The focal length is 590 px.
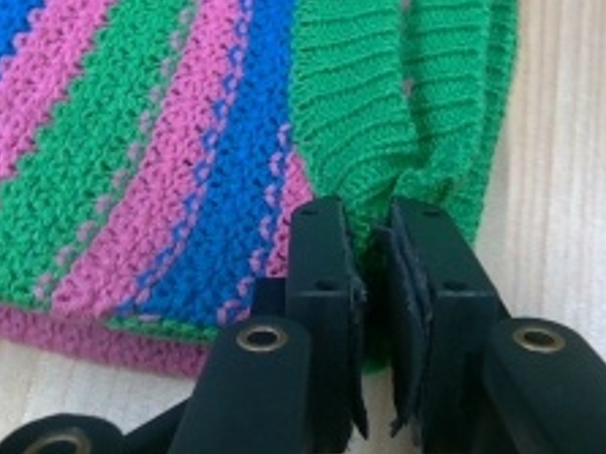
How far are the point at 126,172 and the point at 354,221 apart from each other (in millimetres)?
46

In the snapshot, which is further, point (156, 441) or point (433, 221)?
point (433, 221)

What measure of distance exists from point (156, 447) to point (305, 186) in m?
0.052

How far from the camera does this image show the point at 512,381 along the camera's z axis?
0.211 feet

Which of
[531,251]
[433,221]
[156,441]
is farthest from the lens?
[531,251]

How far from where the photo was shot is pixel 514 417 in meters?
0.063

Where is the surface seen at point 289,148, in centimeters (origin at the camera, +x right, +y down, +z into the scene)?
(-0.3, -1.5, 11.8)

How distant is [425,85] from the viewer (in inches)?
4.81

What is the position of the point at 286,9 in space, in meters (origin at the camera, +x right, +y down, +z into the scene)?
(-0.003, -0.048, 0.133)

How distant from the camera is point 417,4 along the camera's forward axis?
0.434 ft

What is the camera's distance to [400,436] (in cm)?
10.1

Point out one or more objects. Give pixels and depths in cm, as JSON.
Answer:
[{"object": "green rib", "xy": [384, 137], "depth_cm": 10.3}]

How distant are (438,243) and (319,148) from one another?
0.121 feet

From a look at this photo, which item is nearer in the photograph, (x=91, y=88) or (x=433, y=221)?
(x=433, y=221)

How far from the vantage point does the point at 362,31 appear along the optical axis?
0.126 metres

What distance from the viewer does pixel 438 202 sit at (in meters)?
0.105

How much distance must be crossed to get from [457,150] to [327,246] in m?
0.042

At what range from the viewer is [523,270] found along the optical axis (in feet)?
0.362
